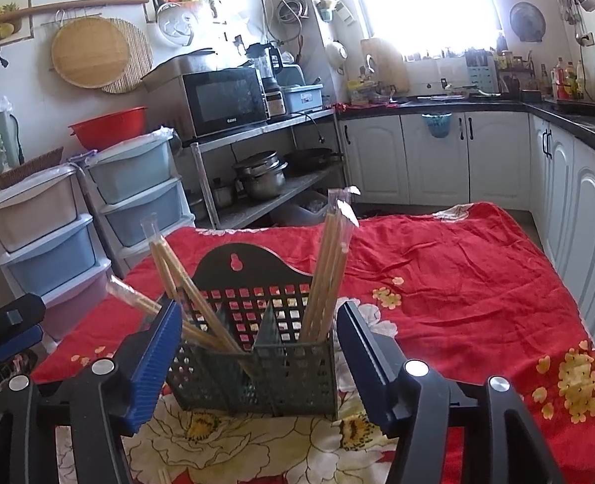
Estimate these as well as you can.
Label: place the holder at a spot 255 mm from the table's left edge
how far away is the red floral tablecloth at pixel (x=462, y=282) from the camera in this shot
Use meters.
0.386 meters.
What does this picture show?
It shows a kitchen where two gripper jaws are in front of a dark perforated holder with chopsticks in it, standing on a cloth-covered table.
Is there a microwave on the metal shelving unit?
Yes, a microwave sits on the top of the metal shelving unit.
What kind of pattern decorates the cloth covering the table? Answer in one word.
Floral
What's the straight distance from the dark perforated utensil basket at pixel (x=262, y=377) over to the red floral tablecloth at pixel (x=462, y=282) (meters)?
0.303 meters.
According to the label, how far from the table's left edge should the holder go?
255 mm
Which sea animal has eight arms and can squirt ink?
An octopus
